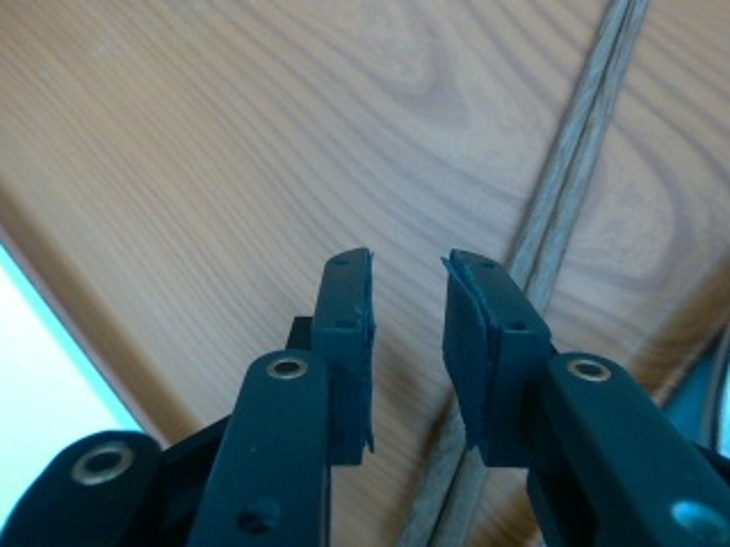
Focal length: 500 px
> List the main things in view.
gripper fingers, wood-grain surface, two long thin grey-brown strands or sticks, bright pale area at left, part of a blue object at right
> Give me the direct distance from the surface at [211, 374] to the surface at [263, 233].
Approx. 1.6 in.
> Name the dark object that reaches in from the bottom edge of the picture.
a two-fingered robot gripper
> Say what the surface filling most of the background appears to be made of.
wood, or a wood-look material
